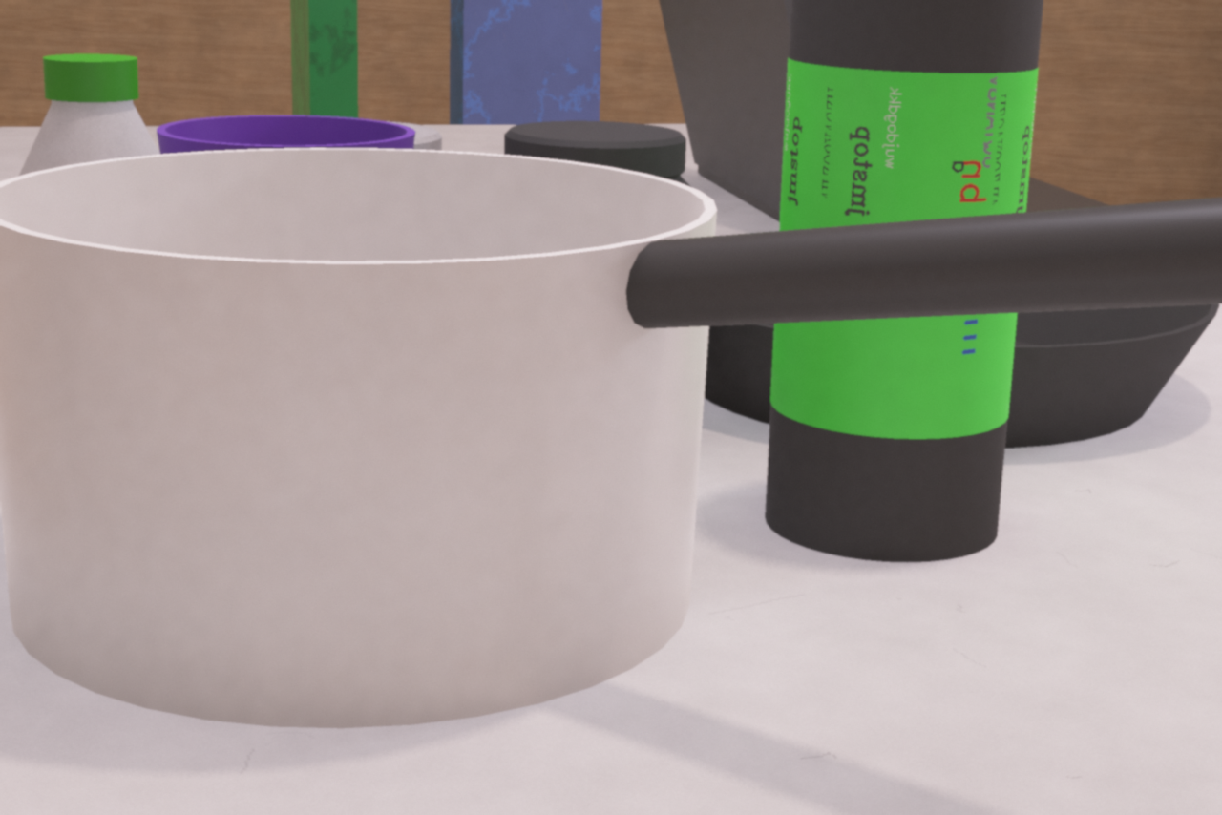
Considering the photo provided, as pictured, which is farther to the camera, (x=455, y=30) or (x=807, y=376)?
(x=455, y=30)

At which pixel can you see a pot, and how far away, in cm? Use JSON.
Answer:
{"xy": [422, 408], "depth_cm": 43.5}

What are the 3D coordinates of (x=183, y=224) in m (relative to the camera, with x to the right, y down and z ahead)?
(-0.135, -0.058, 0.592)

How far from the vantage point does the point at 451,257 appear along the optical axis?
2.025 feet

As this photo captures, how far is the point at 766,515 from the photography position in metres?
0.615

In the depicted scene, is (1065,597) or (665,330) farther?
(1065,597)

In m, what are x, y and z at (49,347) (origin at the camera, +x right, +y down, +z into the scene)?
(-0.135, -0.014, 0.451)

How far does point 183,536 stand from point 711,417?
0.327 metres

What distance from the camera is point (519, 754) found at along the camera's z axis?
0.444 meters

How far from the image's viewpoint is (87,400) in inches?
17.59

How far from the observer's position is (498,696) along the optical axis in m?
0.465

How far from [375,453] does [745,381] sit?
307 millimetres

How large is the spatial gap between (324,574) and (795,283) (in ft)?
0.426

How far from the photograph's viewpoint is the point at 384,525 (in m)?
0.442

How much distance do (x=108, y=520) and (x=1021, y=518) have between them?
0.311m

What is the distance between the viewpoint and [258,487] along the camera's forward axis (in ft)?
1.434

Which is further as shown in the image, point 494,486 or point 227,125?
point 227,125

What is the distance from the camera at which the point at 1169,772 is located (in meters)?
0.444
